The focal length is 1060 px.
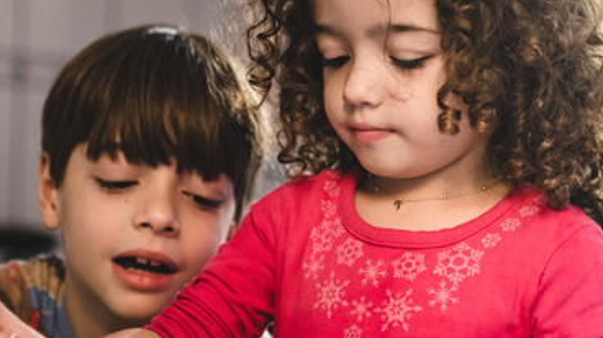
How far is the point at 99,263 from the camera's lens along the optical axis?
3.20 feet

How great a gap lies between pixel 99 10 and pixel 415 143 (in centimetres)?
317

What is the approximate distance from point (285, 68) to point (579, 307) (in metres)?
0.35

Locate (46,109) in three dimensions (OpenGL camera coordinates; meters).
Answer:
(-0.26, 0.06, -1.09)

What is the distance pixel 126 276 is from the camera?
3.18ft

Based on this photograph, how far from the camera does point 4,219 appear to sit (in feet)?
11.5

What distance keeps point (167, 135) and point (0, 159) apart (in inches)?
104

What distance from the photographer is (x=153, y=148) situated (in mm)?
994

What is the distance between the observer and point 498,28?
753 mm

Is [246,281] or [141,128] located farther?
[141,128]

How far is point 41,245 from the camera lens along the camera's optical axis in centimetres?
314

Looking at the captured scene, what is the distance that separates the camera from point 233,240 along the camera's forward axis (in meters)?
0.86

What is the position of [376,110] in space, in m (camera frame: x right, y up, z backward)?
(0.05, 0.04, -0.73)

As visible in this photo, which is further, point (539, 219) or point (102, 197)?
point (102, 197)

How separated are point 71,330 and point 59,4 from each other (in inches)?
109

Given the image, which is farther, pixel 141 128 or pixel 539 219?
pixel 141 128

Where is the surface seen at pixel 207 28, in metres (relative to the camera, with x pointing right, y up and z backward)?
(-0.36, 0.53, -4.02)

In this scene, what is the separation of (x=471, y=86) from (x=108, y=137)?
1.33 feet

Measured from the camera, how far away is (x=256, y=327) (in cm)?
85

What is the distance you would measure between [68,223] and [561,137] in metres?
0.48

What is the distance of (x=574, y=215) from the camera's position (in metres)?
0.75
